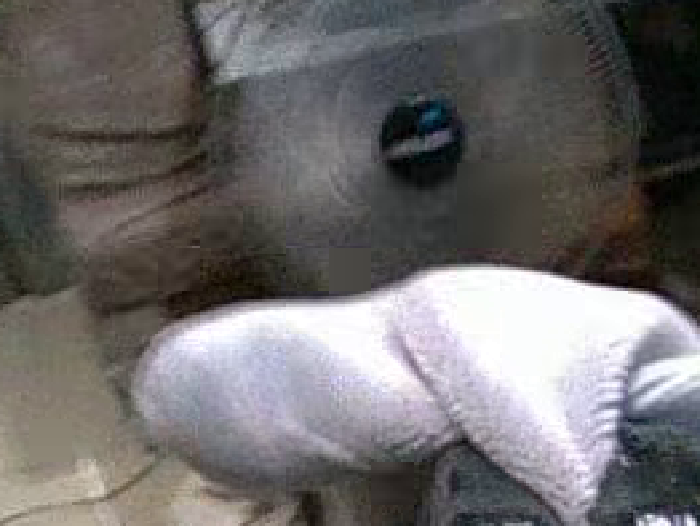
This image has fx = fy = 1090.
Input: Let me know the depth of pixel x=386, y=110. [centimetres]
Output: It's roughly 113.4 centimetres from the lens.
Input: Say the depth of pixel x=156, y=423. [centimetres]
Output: Its depth is about 12.6 centimetres.
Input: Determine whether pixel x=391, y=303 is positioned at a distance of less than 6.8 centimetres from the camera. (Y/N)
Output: N
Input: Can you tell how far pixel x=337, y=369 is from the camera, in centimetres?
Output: Roughly 10.6 centimetres from the viewpoint.
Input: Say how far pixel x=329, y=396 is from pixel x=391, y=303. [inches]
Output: That's roughly 0.5 inches.
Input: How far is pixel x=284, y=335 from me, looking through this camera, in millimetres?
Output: The camera is 114 millimetres from pixel x=284, y=335.
